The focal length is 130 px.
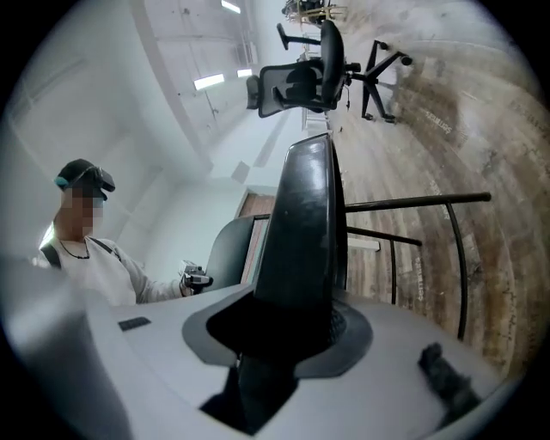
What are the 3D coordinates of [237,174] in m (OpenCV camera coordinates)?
(-0.642, -0.700, 1.927)

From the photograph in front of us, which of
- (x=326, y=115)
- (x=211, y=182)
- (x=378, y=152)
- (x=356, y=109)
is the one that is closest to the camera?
(x=378, y=152)

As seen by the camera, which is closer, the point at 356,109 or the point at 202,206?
the point at 356,109

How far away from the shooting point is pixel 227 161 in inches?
81.95

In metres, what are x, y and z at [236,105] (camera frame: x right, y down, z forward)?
(-1.543, -4.205, 3.760)

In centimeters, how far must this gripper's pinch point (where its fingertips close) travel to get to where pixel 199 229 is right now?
194.0

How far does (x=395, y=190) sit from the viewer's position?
1.940 ft

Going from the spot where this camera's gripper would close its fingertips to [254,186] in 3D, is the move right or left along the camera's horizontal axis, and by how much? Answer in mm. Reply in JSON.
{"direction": "left", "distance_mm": 361}

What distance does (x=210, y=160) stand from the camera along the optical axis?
1.982m

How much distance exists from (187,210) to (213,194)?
51.5 centimetres

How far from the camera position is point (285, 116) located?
12.583ft

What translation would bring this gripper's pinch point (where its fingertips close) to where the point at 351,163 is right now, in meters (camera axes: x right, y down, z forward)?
(0.885, -0.728, 1.276)

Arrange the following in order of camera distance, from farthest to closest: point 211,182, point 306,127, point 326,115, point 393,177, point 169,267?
1. point 326,115
2. point 306,127
3. point 211,182
4. point 169,267
5. point 393,177

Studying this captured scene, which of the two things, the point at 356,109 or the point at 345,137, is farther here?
the point at 345,137

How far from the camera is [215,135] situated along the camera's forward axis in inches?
123.44

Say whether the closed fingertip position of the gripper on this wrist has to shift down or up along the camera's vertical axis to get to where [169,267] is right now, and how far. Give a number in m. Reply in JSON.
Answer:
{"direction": "down", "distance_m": 0.610}

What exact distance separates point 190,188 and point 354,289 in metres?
2.907

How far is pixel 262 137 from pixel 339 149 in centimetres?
181.5

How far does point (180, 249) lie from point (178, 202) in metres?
1.000

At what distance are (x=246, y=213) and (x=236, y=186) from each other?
48.2 centimetres

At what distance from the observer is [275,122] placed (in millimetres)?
3294

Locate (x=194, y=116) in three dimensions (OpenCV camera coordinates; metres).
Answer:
(-2.010, -2.471, 2.310)

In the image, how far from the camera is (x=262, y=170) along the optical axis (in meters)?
2.055

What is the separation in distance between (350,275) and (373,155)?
106.4cm

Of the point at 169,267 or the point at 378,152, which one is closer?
the point at 378,152

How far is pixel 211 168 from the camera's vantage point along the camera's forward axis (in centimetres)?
205.5

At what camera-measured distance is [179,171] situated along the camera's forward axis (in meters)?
2.013
